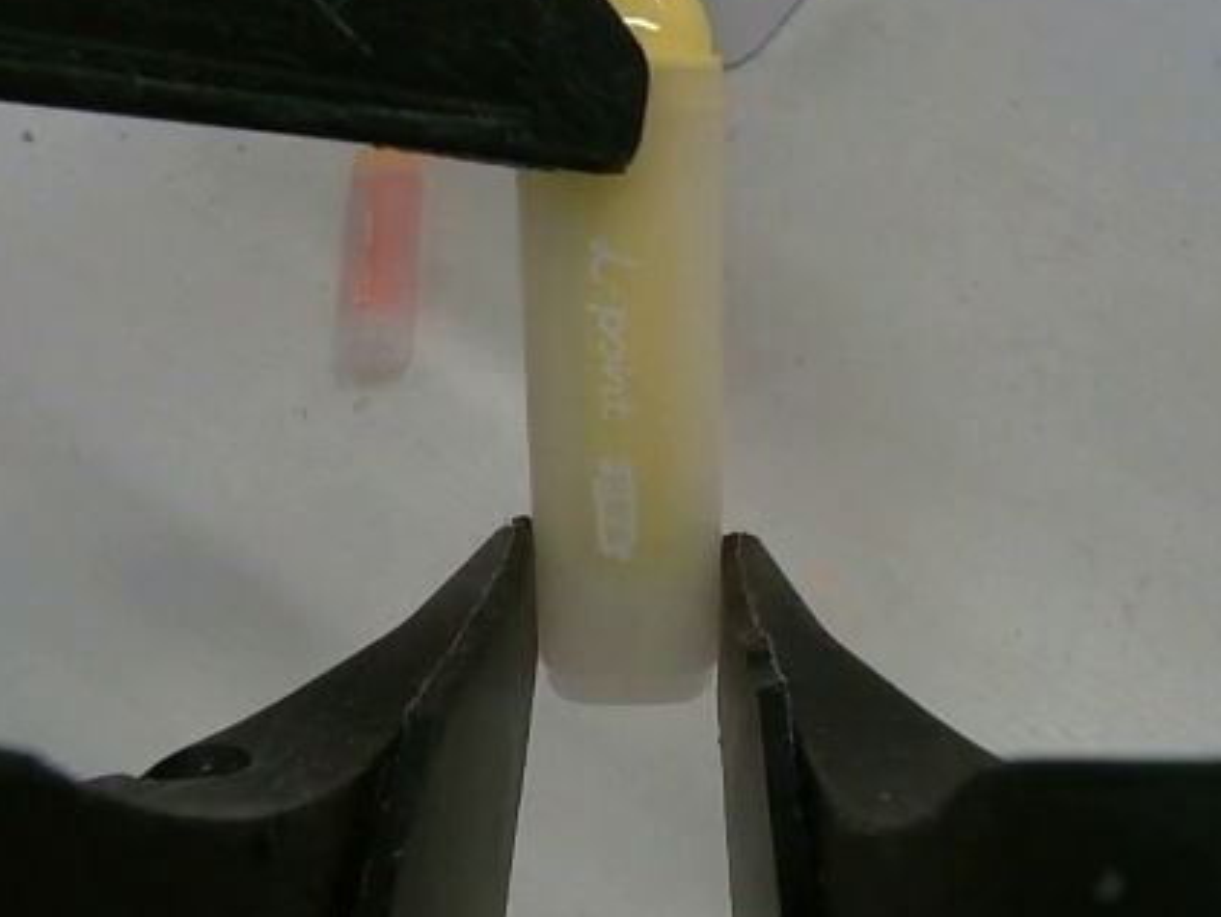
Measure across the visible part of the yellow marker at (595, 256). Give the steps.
Real span ≈ 2.3 cm
Edge pixels: (524, 256), (721, 258)
Apparent span = √((721 - 524)² + (258 - 256)²) = 197 px
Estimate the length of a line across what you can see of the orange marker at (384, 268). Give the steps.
Real span ≈ 2.4 cm
Edge pixels: (345, 265), (417, 271)
Apparent span = √((417 - 345)² + (271 - 265)²) = 72 px
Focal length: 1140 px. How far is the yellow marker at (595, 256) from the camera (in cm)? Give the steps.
Distance from the camera = focal length × real span / apparent span = 1140 × 2.3 / 197 = 13.3 cm
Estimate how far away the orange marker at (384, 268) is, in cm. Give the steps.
Distance from the camera = focal length × real span / apparent span = 1140 × 2.4 / 72 = 38.0 cm
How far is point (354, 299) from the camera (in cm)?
36.2
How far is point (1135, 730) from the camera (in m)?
0.282
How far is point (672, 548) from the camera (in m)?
0.139
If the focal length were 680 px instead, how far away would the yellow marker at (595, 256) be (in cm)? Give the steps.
Distance from the camera = focal length × real span / apparent span = 680 × 2.3 / 197 = 7.9 cm
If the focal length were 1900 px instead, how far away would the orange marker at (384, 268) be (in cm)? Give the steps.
Distance from the camera = focal length × real span / apparent span = 1900 × 2.4 / 72 = 63.3 cm
